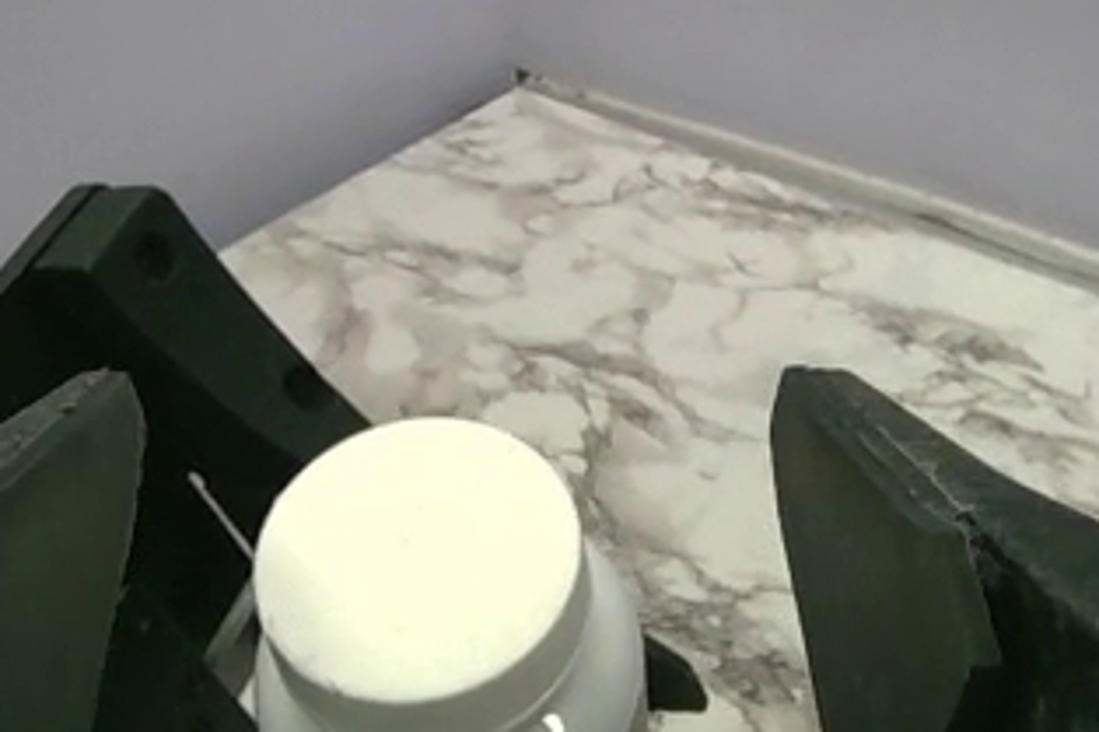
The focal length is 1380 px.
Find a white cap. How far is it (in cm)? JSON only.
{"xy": [421, 579], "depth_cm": 15.7}
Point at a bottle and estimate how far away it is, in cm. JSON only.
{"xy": [453, 719], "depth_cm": 15.0}
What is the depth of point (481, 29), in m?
1.01
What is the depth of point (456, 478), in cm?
16.6
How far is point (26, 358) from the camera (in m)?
0.21
